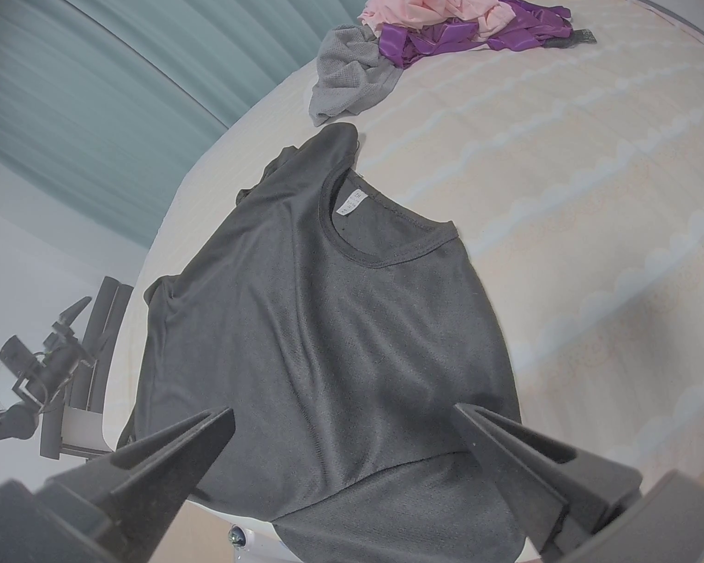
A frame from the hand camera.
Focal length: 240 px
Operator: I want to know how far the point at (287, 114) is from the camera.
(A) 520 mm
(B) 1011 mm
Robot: (A) 520 mm
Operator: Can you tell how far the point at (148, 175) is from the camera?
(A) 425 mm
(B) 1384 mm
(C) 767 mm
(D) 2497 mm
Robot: (B) 1384 mm
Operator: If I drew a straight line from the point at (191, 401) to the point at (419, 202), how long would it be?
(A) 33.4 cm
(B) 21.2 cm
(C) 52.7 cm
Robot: (A) 33.4 cm
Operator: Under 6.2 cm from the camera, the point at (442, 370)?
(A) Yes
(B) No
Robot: (B) No
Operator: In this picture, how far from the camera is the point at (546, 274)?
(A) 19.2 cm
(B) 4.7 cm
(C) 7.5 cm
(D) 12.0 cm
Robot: (D) 12.0 cm
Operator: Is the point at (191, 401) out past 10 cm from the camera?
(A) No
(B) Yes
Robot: (B) Yes
